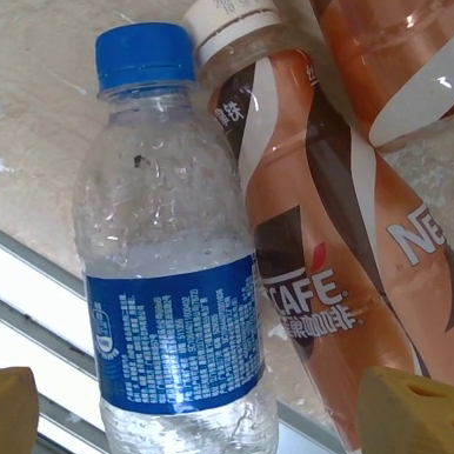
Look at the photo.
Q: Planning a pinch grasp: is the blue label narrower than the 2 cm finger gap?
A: no
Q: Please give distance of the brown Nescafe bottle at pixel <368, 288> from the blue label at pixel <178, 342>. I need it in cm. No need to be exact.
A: 5
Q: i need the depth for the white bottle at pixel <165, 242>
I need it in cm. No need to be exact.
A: 13
